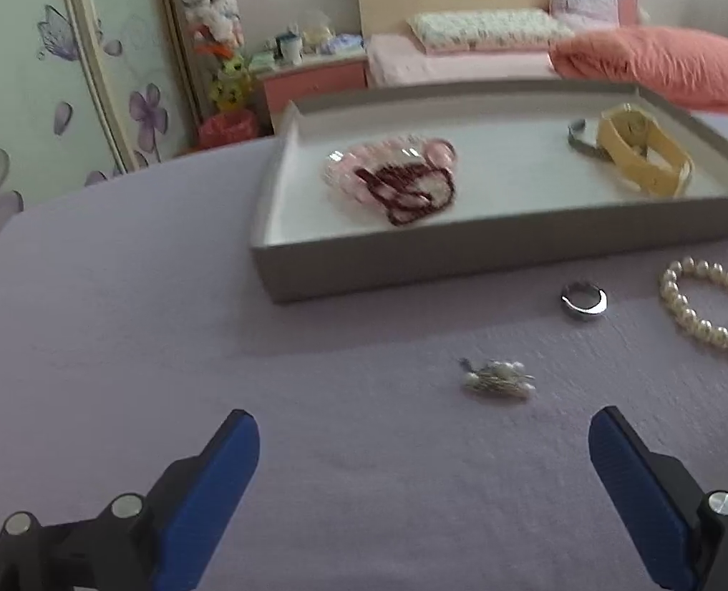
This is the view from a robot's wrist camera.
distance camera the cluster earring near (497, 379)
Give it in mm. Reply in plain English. I'd estimate 161mm.
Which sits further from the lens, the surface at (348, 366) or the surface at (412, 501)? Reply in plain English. It's the surface at (348, 366).
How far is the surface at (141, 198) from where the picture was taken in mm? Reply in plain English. I'd estimate 337mm.
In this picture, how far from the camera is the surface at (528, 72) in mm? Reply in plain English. Estimated at 1303mm.
